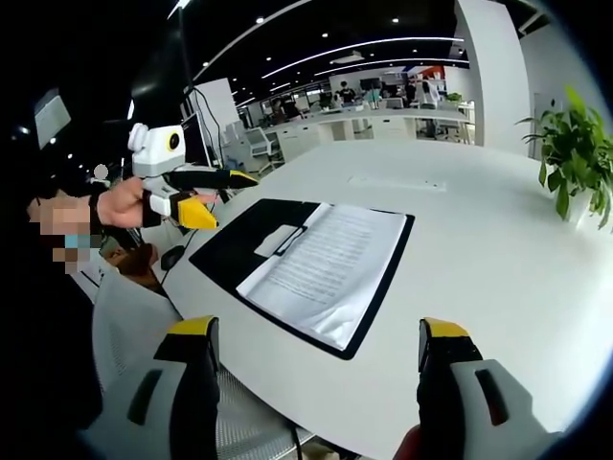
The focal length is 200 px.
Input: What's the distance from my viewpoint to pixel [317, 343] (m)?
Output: Roughly 0.230 meters.
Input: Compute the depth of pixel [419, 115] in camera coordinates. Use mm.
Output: Roughly 1828 millimeters.
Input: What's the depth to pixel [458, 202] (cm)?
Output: It's roughly 39.3 centimeters from the lens.
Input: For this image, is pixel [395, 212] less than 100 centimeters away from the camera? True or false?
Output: true
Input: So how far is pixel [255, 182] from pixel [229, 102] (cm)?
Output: Roughly 500.0 centimeters in a straight line.
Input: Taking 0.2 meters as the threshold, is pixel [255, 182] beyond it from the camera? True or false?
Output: true
